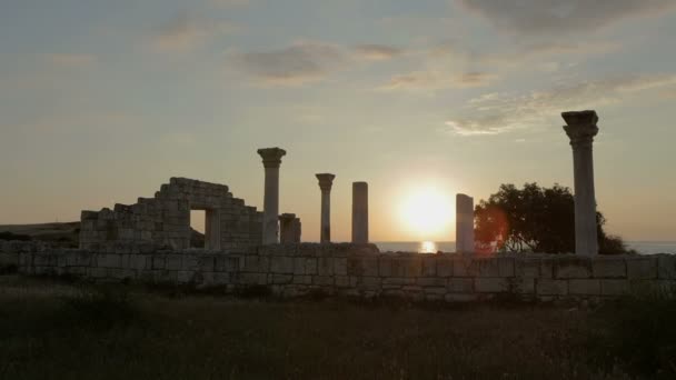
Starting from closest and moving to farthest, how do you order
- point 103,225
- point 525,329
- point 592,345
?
1. point 592,345
2. point 525,329
3. point 103,225

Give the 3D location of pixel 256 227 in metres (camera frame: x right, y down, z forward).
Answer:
(-3.45, 1.57, 25.44)

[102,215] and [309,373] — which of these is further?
[102,215]

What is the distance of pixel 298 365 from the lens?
6328 millimetres

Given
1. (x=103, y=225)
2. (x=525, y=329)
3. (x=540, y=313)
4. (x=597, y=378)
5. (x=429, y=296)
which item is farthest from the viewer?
(x=103, y=225)

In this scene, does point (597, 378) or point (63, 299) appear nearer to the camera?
point (597, 378)

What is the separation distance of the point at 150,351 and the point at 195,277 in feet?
25.2

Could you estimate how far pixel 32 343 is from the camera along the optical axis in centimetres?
723

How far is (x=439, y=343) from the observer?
7.43 metres

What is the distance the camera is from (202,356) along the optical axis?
6688 millimetres

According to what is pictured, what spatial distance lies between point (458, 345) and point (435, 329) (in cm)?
117

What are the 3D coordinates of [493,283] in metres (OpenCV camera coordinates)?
(3.02, 1.83, 11.73)

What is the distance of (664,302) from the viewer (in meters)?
6.63

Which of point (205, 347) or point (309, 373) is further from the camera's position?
point (205, 347)

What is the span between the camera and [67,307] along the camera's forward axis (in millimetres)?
8844

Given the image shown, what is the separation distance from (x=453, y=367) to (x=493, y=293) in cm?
590

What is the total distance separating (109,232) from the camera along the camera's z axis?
19.0 m

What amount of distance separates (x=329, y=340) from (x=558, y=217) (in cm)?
2683

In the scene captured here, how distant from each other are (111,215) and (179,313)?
33.7 feet

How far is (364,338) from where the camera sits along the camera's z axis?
8.02 meters

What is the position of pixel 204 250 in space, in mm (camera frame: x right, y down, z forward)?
(-3371, 1525, 15156)

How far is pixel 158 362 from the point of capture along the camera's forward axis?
6281mm

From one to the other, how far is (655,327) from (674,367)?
0.91 m
